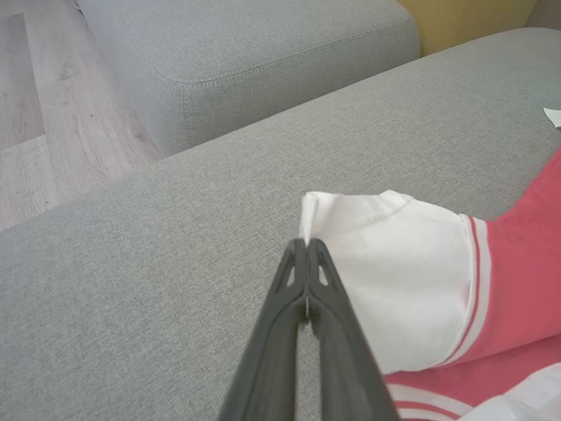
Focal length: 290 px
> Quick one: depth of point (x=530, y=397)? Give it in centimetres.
About 13.9 centimetres.
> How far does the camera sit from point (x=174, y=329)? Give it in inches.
7.2 inches or so.
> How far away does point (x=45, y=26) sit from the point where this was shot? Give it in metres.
It's roughly 1.462 metres from the lens.
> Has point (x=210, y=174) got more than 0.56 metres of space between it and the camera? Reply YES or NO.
NO
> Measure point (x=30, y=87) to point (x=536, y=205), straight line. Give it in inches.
approx 58.7 inches
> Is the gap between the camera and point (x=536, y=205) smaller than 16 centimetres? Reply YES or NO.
NO
